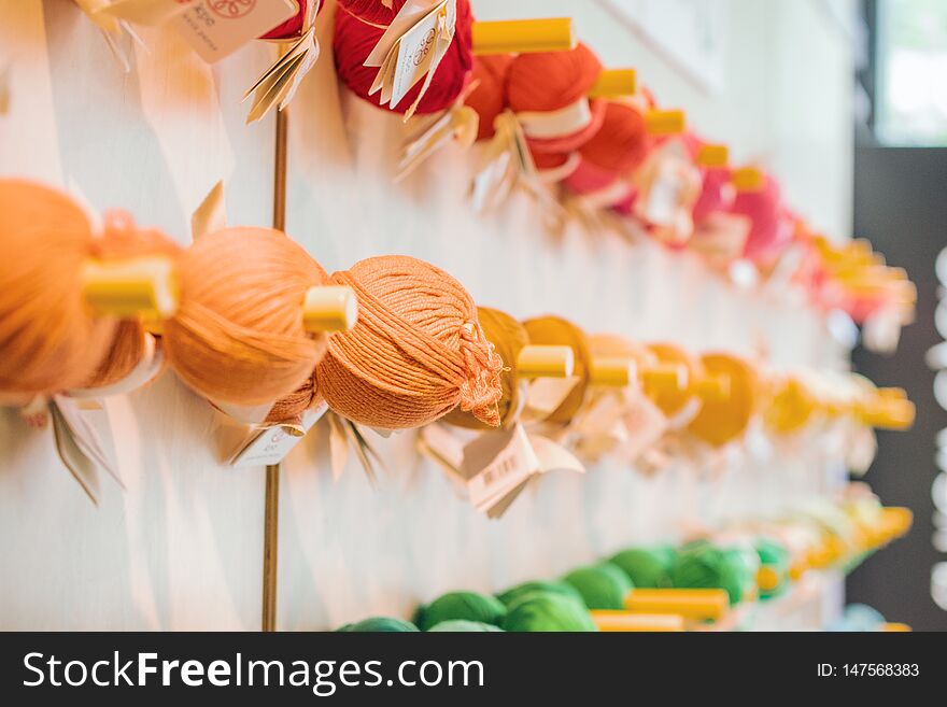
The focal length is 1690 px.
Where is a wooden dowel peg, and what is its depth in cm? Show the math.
Location: (523, 36)
Endpoints: (472, 38), (574, 33)
Size in the image = sqrt((574 - 472)^2 + (38 - 33)^2) = 102 px
True size ≈ 6.6 cm
Distance from the camera = focal length * true size / size in the image = 1690 * 6.6 / 102 = 109.4 cm
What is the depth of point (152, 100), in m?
0.990
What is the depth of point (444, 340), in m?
0.951
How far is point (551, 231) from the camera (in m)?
1.471
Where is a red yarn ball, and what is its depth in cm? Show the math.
Location: (555, 92)
Endpoints: (542, 52), (575, 149)
Size in the image = sqrt((575 - 542)^2 + (149 - 52)^2) = 102 px
True size ≈ 7.2 cm
Distance from the camera = focal length * true size / size in the image = 1690 * 7.2 / 102 = 119.3 cm
